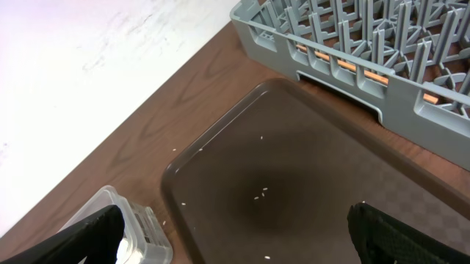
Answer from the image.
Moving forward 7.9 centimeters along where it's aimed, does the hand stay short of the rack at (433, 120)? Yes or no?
Yes.
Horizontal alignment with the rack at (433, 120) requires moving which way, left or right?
right
